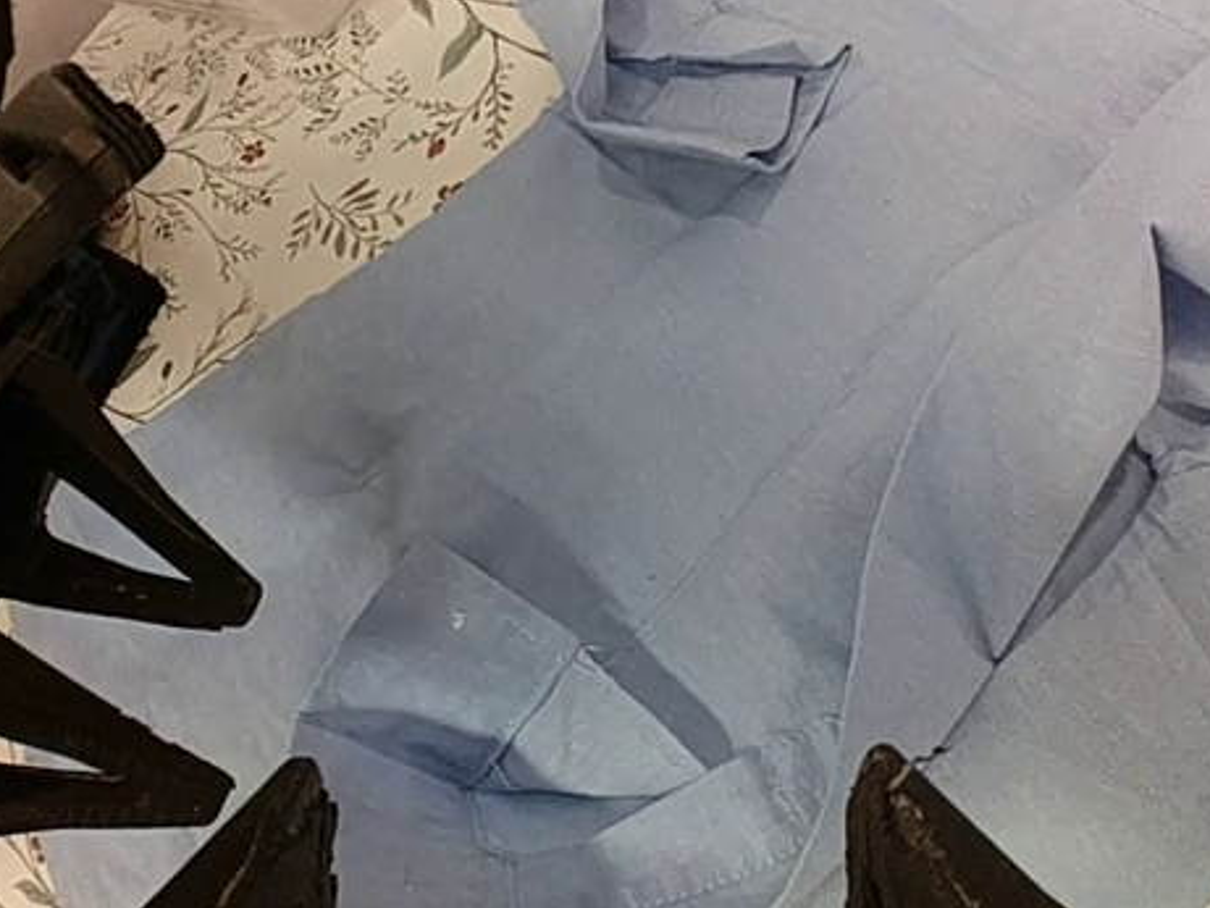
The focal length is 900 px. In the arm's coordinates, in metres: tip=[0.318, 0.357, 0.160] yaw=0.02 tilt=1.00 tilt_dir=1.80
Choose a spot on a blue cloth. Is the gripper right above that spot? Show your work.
Blue cloth: at (901, 371)
Spot straight below the gripper: (744, 799)
Gap right in the image ≈ 0.055 m
Gap up in the image ≈ 0.119 m
Image right, in the arm's axes = (cos(yaw), sin(yaw)) = (cos(0.02), sin(0.02)) = (1.000, 0.020)
Image up, in the arm's axes = (-sin(yaw), cos(yaw)) = (-0.020, 1.000)
Move = gap right × image right + gap up × image up = 0.055 × (1.000, 0.020) + 0.119 × (-0.020, 1.000) = (0.053, 0.120) m
Target = tip + move = (0.318, 0.357) + (0.053, 0.120) = (0.371, 0.477) m
Distance to move = √(0.053² + 0.120²) = 0.131 m
Lined up (within 0.02 m)? 0.131 ≥ 0.02, so no
